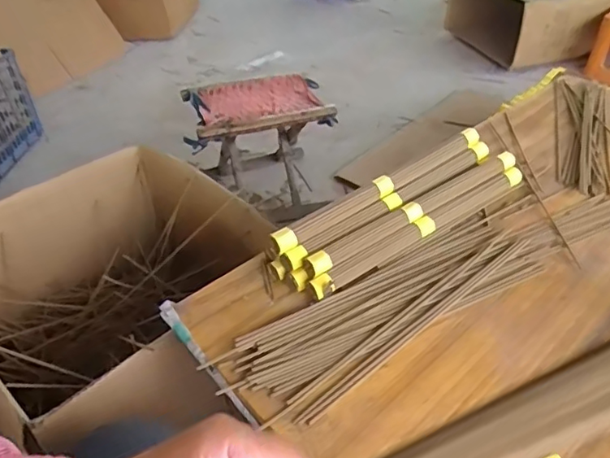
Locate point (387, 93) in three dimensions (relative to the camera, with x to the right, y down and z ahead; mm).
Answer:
(284, -464, 1890)

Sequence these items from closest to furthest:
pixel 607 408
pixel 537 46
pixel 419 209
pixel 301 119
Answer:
pixel 607 408 → pixel 419 209 → pixel 301 119 → pixel 537 46

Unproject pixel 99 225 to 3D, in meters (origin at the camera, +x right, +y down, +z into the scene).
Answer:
(-0.327, -0.006, 0.910)

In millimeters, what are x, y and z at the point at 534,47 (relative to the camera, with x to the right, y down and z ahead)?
(772, -610, 1832)

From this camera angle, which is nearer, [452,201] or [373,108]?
[452,201]

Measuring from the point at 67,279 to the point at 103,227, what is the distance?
118 mm

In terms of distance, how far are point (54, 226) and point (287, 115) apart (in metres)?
0.541

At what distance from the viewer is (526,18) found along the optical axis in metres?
1.751

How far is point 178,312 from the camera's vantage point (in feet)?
1.914

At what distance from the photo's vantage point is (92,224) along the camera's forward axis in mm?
906

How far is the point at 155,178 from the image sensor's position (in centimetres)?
88.4

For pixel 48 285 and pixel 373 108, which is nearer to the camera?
pixel 48 285

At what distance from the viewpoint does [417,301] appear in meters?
0.559

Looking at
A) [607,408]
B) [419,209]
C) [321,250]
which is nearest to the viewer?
[607,408]

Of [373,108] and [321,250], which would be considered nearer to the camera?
[321,250]

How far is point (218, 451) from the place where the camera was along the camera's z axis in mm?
226

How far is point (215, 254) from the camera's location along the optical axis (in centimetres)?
79.6

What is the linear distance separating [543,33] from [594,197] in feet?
4.491

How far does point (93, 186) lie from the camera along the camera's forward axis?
0.883 meters

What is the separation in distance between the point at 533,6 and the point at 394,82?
1.629 feet

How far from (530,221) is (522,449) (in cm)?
49.4

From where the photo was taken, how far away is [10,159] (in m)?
1.601

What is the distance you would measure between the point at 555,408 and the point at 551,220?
498mm
